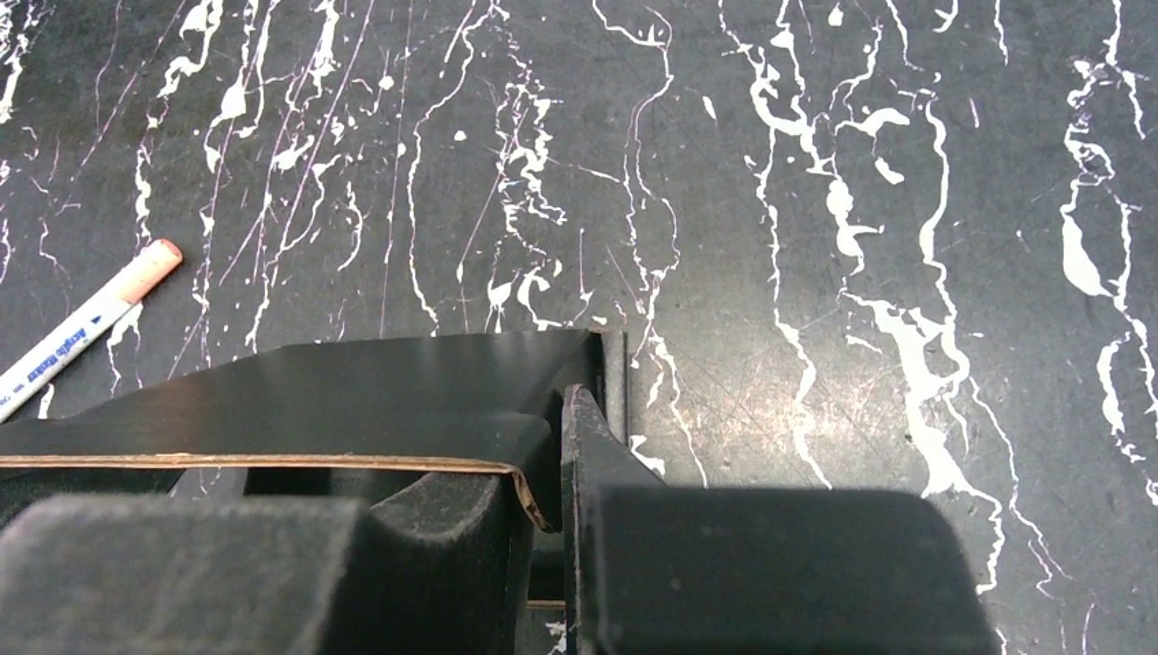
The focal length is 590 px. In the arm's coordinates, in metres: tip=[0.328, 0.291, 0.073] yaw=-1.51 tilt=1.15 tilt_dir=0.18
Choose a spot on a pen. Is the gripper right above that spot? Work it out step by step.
Pen: pixel (109, 303)
Going straight down, the gripper lands at: (598, 428)
Gap right in the image ≈ -0.214 m
Gap up in the image ≈ 0.058 m
Image right, in the arm's axes = (cos(yaw), sin(yaw)) = (cos(-1.51), sin(-1.51)) = (0.061, -0.998)
Image up, in the arm's axes = (-sin(yaw), cos(yaw)) = (0.998, 0.061)
Move = gap right × image right + gap up × image up = -0.214 × (0.061, -0.998) + 0.058 × (0.998, 0.061) = (0.045, 0.217) m
Goal = tip + move = (0.328, 0.291) + (0.045, 0.217) = (0.373, 0.508) m
Length of the move = √(0.045² + 0.217²) = 0.222 m
Lined up (within 0.02 m)? 0.222 ≥ 0.02, so no
